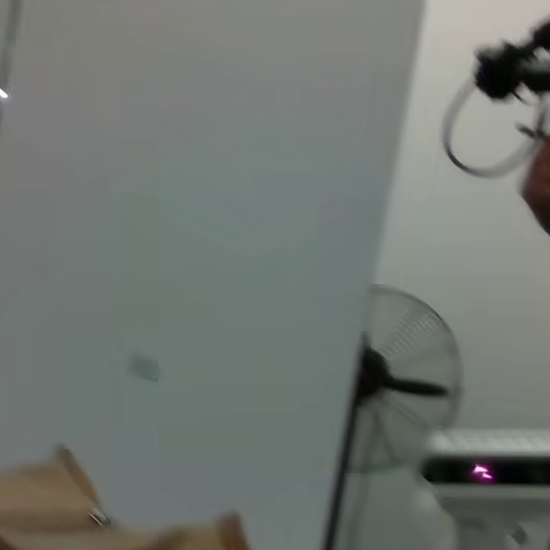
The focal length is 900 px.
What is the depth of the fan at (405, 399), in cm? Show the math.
Physical span ≈ 49.4 cm
Edges: (394, 466), (422, 303)
Span in the image = √((422 − 394)² + (466 − 303)²) = 165 px
Depth = focal length × physical span ÷ span in the image = 900 × 49.4 ÷ 165 = 269.5 cm
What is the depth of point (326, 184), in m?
0.85
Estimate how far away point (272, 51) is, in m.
0.85
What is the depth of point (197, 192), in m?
0.88
